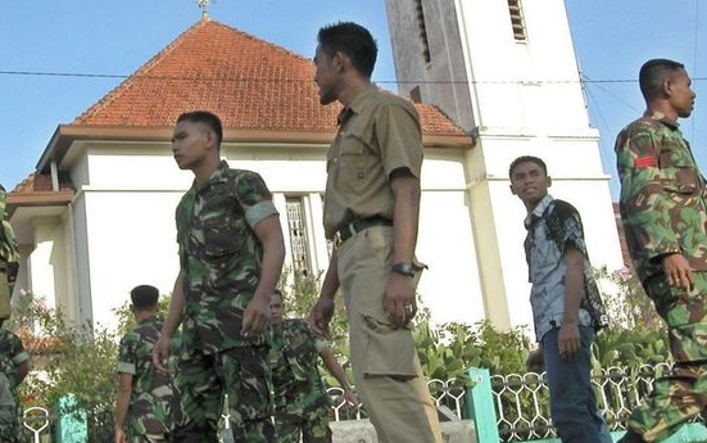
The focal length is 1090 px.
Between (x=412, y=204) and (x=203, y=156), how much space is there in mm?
1283

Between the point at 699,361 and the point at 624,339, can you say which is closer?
the point at 699,361

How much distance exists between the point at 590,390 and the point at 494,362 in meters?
8.73

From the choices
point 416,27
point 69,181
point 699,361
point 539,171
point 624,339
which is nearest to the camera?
point 699,361

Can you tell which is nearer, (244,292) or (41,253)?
(244,292)

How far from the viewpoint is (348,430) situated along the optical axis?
28.4ft

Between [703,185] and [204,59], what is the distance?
1917 centimetres

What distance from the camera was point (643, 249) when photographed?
5179mm

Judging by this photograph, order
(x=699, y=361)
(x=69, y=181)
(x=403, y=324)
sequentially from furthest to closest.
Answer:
(x=69, y=181)
(x=699, y=361)
(x=403, y=324)

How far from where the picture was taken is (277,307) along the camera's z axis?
4668 mm

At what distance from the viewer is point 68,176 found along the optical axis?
20.8 meters

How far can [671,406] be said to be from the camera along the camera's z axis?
494 cm

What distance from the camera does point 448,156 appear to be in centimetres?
2306

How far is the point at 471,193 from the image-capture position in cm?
2318

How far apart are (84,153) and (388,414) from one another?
16547 millimetres

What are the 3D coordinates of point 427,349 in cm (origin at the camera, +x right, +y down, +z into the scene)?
(91, 159, 1378)

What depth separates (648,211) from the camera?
5217mm

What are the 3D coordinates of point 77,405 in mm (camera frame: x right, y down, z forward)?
(-2528, 1686, 9861)

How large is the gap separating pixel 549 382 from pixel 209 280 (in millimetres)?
2014

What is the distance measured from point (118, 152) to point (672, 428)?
52.9 feet

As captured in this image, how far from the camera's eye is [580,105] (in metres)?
24.3

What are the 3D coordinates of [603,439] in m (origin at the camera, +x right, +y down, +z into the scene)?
(1.26, 1.10, 5.71)

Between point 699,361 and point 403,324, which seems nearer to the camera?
point 403,324
